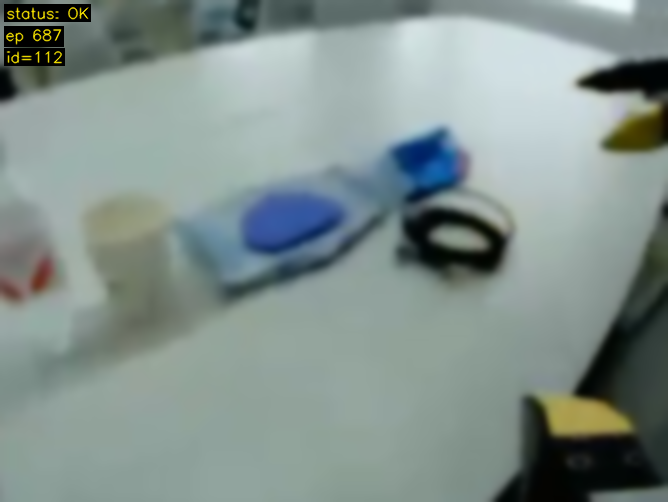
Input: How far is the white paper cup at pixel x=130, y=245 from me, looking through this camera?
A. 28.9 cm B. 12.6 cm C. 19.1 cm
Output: A. 28.9 cm
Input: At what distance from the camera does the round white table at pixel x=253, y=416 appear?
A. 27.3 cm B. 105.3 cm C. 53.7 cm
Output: A. 27.3 cm
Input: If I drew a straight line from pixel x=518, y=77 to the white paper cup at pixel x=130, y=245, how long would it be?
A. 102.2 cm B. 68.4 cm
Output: A. 102.2 cm
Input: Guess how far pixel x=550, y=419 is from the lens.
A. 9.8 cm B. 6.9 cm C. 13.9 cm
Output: A. 9.8 cm
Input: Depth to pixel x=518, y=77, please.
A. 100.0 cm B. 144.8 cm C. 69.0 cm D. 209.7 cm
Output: A. 100.0 cm
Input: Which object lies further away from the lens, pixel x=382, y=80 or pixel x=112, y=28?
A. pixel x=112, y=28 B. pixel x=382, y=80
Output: A. pixel x=112, y=28
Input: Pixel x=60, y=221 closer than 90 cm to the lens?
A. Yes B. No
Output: A. Yes
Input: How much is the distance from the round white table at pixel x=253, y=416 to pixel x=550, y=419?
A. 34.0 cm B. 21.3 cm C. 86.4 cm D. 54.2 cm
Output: B. 21.3 cm
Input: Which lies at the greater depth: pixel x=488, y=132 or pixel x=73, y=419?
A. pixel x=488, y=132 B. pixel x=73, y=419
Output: A. pixel x=488, y=132
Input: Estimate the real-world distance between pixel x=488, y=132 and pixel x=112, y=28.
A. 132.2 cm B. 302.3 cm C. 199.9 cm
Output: B. 302.3 cm
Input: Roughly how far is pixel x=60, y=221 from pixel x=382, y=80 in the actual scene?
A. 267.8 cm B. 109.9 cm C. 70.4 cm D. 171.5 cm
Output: C. 70.4 cm
